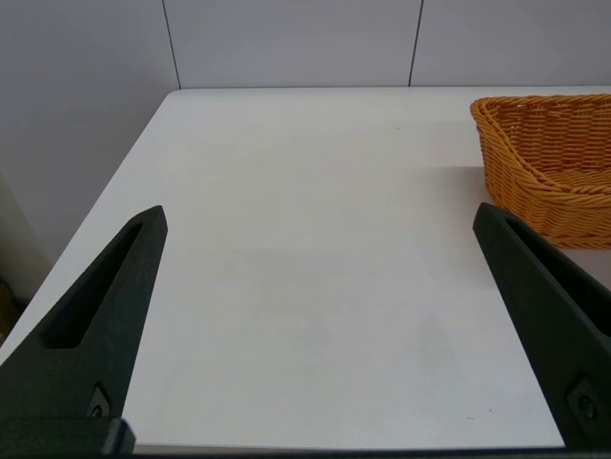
Farther one, the spot at x=307, y=121 or the spot at x=588, y=402? The spot at x=307, y=121.
Farther one, the spot at x=432, y=312 or the spot at x=443, y=113? The spot at x=443, y=113.
Farther one, the spot at x=555, y=354 or the spot at x=81, y=236? The spot at x=81, y=236.
Does the gap between the lens and the spot at x=428, y=293 exceed 79cm? (Y/N) N.
